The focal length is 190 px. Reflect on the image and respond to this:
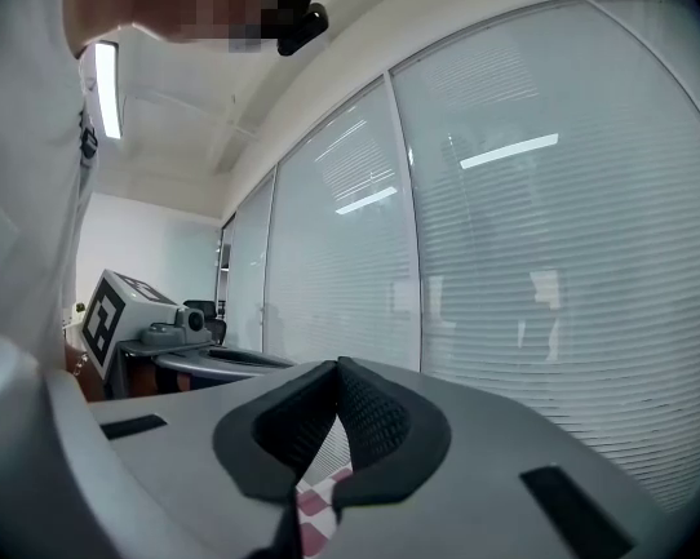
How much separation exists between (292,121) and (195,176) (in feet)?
7.619

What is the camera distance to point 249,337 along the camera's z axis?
1349 mm

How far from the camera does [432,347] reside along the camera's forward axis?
516mm

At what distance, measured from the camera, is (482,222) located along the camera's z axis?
44.4 cm

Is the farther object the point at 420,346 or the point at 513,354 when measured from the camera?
the point at 420,346

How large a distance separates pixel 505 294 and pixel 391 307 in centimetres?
31.8

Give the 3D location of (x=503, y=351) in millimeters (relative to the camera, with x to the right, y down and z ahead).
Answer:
(368, 180, 394)

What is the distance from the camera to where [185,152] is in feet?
6.291

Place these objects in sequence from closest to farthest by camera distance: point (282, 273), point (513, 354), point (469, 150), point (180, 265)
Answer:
point (513, 354)
point (469, 150)
point (282, 273)
point (180, 265)

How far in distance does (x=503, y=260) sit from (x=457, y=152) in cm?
35.0

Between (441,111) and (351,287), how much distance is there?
0.724 metres

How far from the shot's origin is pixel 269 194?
4.430 ft

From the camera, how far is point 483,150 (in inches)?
16.95

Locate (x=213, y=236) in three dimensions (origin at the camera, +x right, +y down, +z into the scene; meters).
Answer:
(-2.066, -0.617, 2.529)

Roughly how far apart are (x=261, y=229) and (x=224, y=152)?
198.8cm

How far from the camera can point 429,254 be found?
0.542m

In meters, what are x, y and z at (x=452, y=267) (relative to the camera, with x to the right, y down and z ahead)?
(0.279, -0.028, 0.496)

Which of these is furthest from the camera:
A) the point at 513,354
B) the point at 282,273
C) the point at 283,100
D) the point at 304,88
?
the point at 283,100

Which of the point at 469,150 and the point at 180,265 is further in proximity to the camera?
the point at 180,265

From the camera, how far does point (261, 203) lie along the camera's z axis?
143.9 centimetres

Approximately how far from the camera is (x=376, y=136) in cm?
69.1

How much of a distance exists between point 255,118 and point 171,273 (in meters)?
2.338
